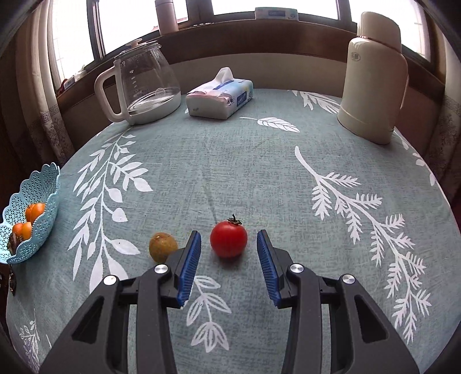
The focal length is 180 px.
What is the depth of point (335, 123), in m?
0.273
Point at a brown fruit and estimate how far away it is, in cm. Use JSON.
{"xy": [162, 244], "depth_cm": 12.8}
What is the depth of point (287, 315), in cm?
9.9
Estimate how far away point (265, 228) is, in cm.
15.2
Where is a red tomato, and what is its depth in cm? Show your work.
Location: (228, 238)
Edge pixels: (219, 222), (238, 255)
Apparent span = √((238 − 219)² + (255 − 222)²) = 38 px
Real span ≈ 2.9 cm
Depth = focal length × real span ÷ apparent span = 180 × 2.9 ÷ 38 = 13.7 cm
